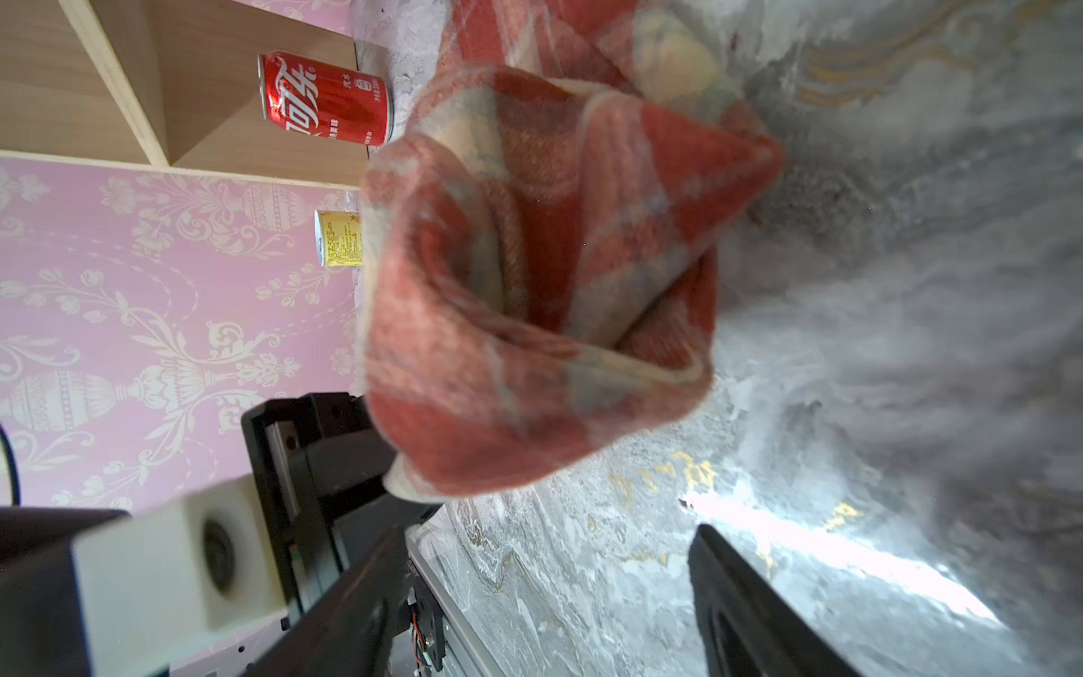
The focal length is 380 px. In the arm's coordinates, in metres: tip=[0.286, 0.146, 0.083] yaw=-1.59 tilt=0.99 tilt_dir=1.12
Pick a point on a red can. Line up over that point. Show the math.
Red can: at (321, 100)
Where the gripper would land: (715, 466)
Gap right in the image ≈ -0.369 m
Gap up in the image ≈ 0.230 m
Image right, in the arm's axes = (cos(yaw), sin(yaw)) = (cos(-1.59), sin(-1.59)) = (-0.019, -1.000)
Image up, in the arm's axes = (-sin(yaw), cos(yaw)) = (1.000, -0.019)
Move = gap right × image right + gap up × image up = -0.369 × (-0.019, -1.000) + 0.230 × (1.000, -0.019) = (0.237, 0.365) m
Goal = tip + move = (0.286, 0.146) + (0.237, 0.365) = (0.523, 0.511) m
Distance to move = √(0.237² + 0.365²) = 0.435 m
Lined up before the move (within 0.02 m)? 0.435 ≥ 0.02, so no
